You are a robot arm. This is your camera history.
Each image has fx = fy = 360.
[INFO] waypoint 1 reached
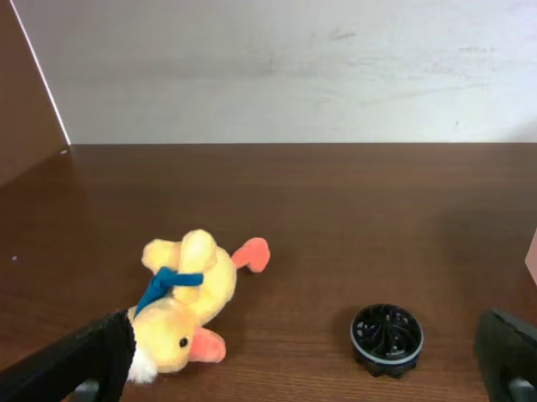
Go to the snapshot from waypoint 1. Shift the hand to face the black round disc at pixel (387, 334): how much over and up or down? Approximately 2.3 inches right and 5.1 inches down.
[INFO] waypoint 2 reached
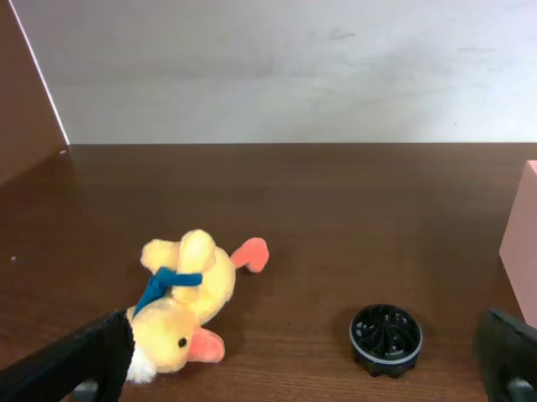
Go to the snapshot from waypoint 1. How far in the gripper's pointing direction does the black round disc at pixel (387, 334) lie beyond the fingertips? 4.9 inches or so.
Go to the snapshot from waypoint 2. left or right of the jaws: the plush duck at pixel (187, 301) I'm going with left.
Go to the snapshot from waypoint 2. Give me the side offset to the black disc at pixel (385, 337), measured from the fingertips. Maybe 2.2 inches right.
